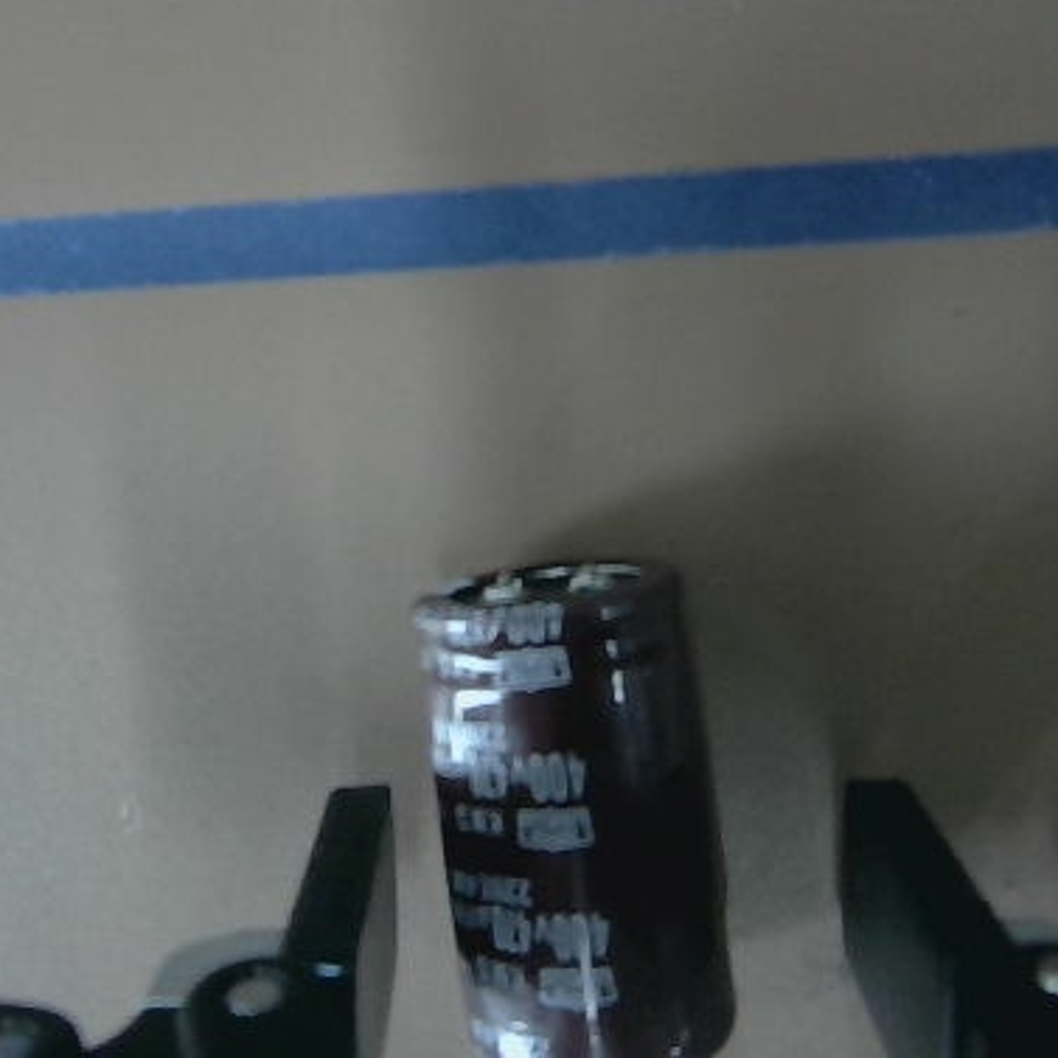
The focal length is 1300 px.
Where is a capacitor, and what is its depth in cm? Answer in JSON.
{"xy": [582, 854], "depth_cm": 13.2}
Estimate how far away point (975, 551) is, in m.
0.155
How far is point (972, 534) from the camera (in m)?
0.155
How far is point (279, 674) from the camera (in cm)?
16.7
